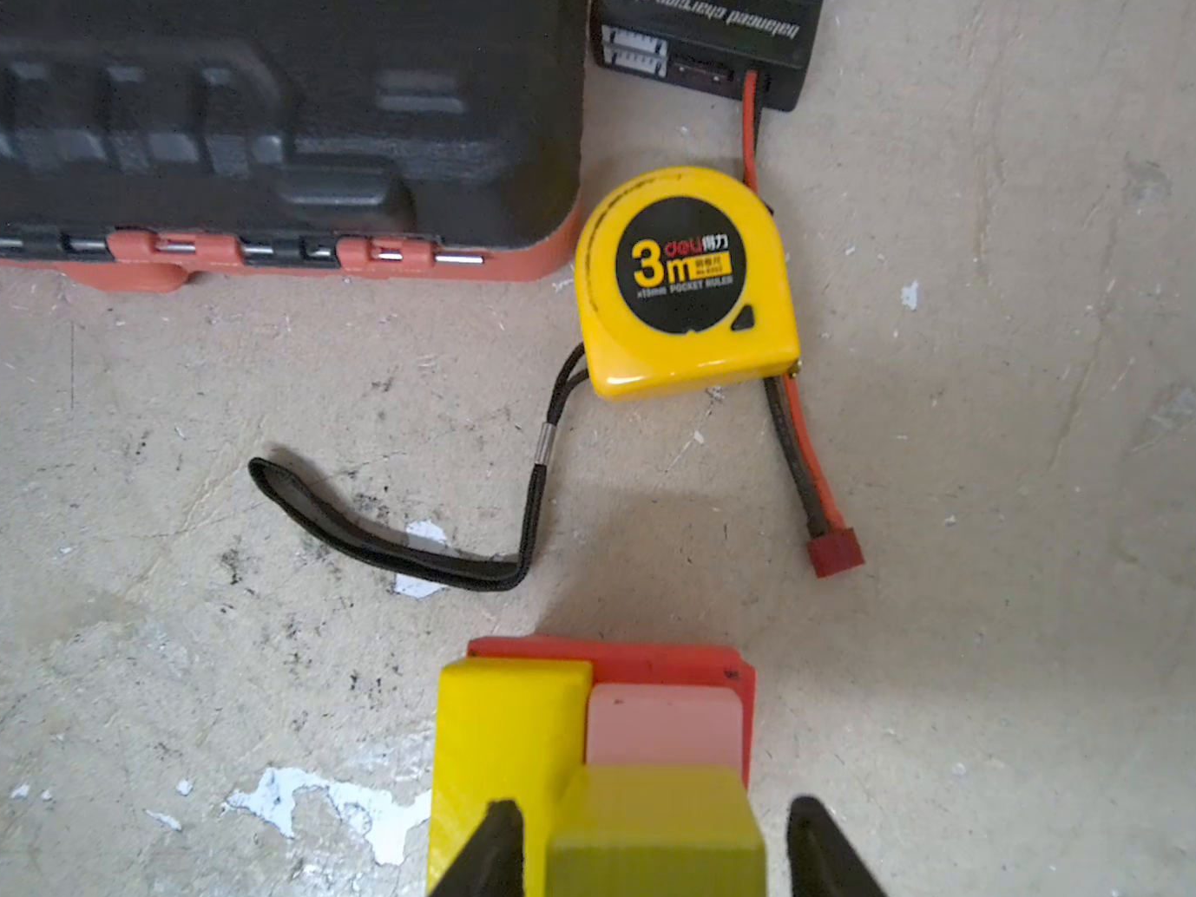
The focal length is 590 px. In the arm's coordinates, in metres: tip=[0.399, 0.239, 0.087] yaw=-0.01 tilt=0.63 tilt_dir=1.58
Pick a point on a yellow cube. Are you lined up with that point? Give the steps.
Yellow cube: pixel (654, 885)
Spot straight below the gripper: (646, 835)
Offset right in the picture ~ 0.001 m
Offset up in the picture ~ 0.001 m
Picture right, in the arm's axes = (cos(yaw), sin(yaw)) = (cos(-0.01), sin(-0.01)) = (1.000, -0.010)
Picture up, in the arm's axes = (-sin(yaw), cos(yaw)) = (0.010, 1.000)
Move = offset right * picture right + offset up * picture up = 0.001 * (1.000, -0.010) + 0.001 * (0.010, 1.000) = (0.001, 0.001) m
Goal = tip + move = (0.399, 0.239) + (0.001, 0.001) = (0.400, 0.240) m
Length of the move = sqrt(0.001**2 + 0.001**2) = 0.001 m
Lined up (within 0.02 m)? 0.001 < 0.02, so yes
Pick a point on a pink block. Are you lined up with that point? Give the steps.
Pink block: pixel (663, 723)
Spot straight below the gripper: (646, 835)
Offset right in the picture ~ 0.003 m
Offset up in the picture ~ 0.014 m
Picture right, in the arm's axes = (cos(yaw), sin(yaw)) = (cos(-0.01), sin(-0.01)) = (1.000, -0.010)
Picture up, in the arm's axes = (-sin(yaw), cos(yaw)) = (0.010, 1.000)
Move = offset right * picture right + offset up * picture up = 0.003 * (1.000, -0.010) + 0.014 * (0.010, 1.000) = (0.003, 0.014) m
Goal = tip + move = (0.399, 0.239) + (0.003, 0.014) = (0.402, 0.253) m
Length of the move = sqrt(0.003**2 + 0.014**2) = 0.014 m
Lined up (within 0.02 m)? 0.014 < 0.02, so yes
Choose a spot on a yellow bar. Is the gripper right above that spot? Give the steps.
Yellow bar: pixel (511, 733)
Spot straight below the gripper: (646, 835)
Offset right in the picture ~ -0.025 m
Offset up in the picture ~ 0.012 m
Picture right, in the arm's axes = (cos(yaw), sin(yaw)) = (cos(-0.01), sin(-0.01)) = (1.000, -0.010)
Picture up, in the arm's axes = (-sin(yaw), cos(yaw)) = (0.010, 1.000)
Move = offset right * picture right + offset up * picture up = -0.025 * (1.000, -0.010) + 0.012 * (0.010, 1.000) = (-0.025, 0.012) m
Goal = tip + move = (0.399, 0.239) + (-0.025, 0.012) = (0.374, 0.251) m
Length of the move = sqrt((-0.025)**2 + 0.012**2) = 0.028 m
Lined up (within 0.02 m)? 0.028 >= 0.02, so no
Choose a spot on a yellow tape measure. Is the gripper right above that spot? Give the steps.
Yellow tape measure: pixel (686, 282)
Spot straight below the gripper: (646, 835)
Offset right in the picture ~ 0.011 m
Offset up in the picture ~ 0.113 m
Picture right, in the arm's axes = (cos(yaw), sin(yaw)) = (cos(-0.01), sin(-0.01)) = (1.000, -0.010)
Picture up, in the arm's axes = (-sin(yaw), cos(yaw)) = (0.010, 1.000)
Move = offset right * picture right + offset up * picture up = 0.011 * (1.000, -0.010) + 0.113 * (0.010, 1.000) = (0.012, 0.113) m
Goal = tip + move = (0.399, 0.239) + (0.012, 0.113) = (0.411, 0.352) m
Length of the move = sqrt(0.012**2 + 0.113**2) = 0.114 m
Lined up (within 0.02 m)? 0.114 >= 0.02, so no
